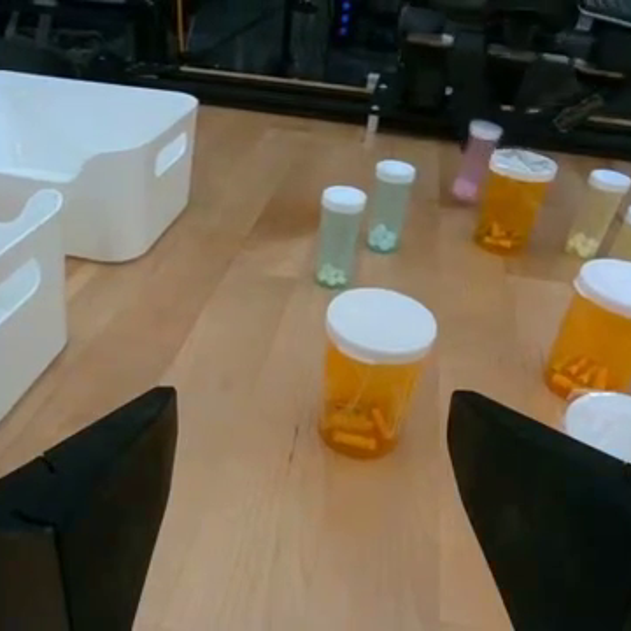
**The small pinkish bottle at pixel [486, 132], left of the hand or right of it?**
That's right.

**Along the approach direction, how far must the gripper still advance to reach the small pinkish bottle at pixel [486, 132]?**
I'd say 0.398 m.

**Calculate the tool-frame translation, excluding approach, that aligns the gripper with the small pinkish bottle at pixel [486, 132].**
Move 0.174 m to the right and 0.043 m up.

